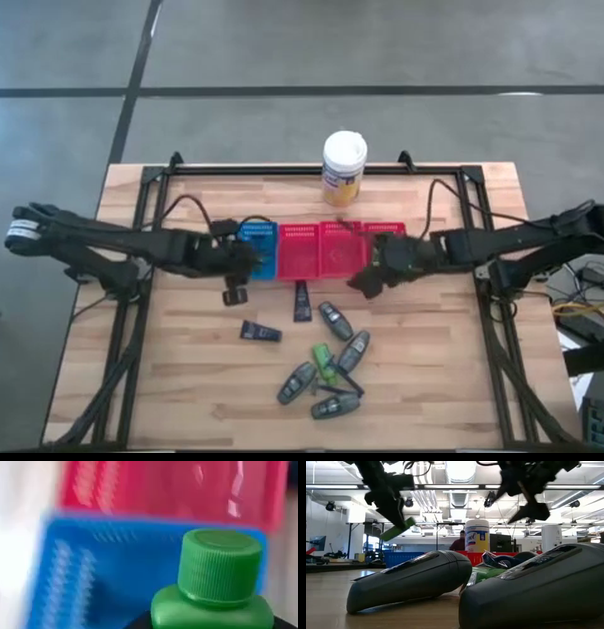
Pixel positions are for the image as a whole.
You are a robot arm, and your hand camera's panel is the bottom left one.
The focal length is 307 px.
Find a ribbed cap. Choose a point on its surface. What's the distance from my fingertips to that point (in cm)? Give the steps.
Where the fingertips would meet: pixel (206, 625), depth ≈ 11.0 cm
Ribbed cap: pixel (222, 566), depth ≈ 8.0 cm
Ahead = object depth − fingertip depth = 8.0 − 11.0 = -3.0 cm
Right of the fingertips ≈ 0.2 cm
Down from the fingertips ≈ -2.0 cm
Straight-line distance = √(ahead² + right² + down²) = √((-3.0)² + 0.2² + (-2.0)²) = 3.6 cm
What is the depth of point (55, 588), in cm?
22.4
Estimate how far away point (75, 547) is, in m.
0.234
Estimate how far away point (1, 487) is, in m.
0.318
